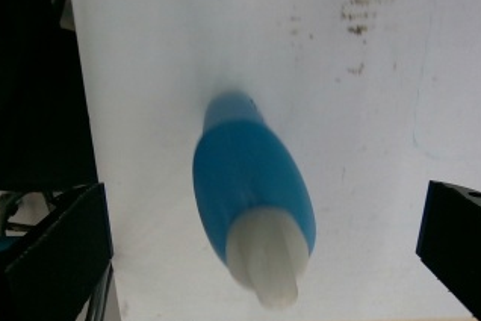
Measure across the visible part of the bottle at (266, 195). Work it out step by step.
Real size: about 5.0 cm
Endpoints: (201, 221), (303, 181)
Size in pixels = sqrt((303 - 201)^2 + (221 - 181)^2) = 110 px
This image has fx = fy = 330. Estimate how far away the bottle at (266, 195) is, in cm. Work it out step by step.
Distance = focal length * real size / size in pixels = 330 * 5.0 / 110 = 15.0 cm
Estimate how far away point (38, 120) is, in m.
0.372
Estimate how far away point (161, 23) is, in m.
0.275
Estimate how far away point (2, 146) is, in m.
0.374
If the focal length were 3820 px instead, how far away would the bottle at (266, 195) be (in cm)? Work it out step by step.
Distance = focal length * real size / size in pixels = 3820 * 5.0 / 110 = 173.6 cm
